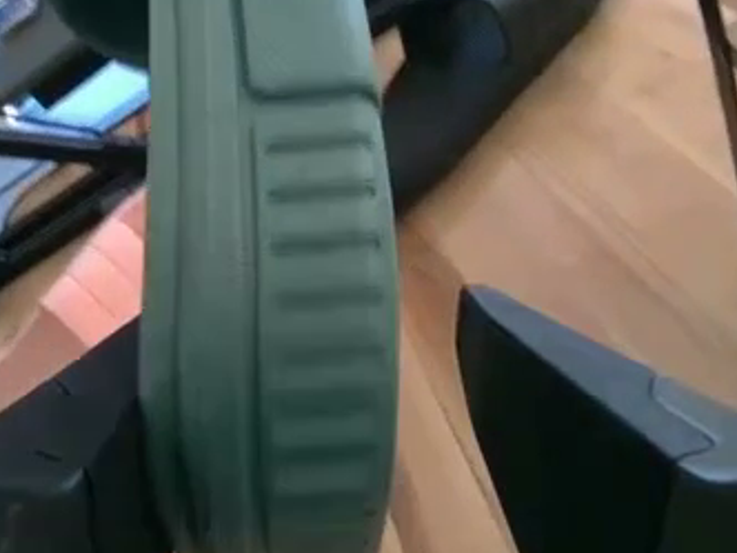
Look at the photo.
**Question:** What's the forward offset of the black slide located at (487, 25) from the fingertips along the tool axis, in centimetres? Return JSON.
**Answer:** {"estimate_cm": 38.2}

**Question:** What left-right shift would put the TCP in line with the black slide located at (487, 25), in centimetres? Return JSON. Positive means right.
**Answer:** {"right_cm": 12.9}

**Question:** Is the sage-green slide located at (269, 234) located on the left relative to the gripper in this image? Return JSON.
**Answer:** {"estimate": true}

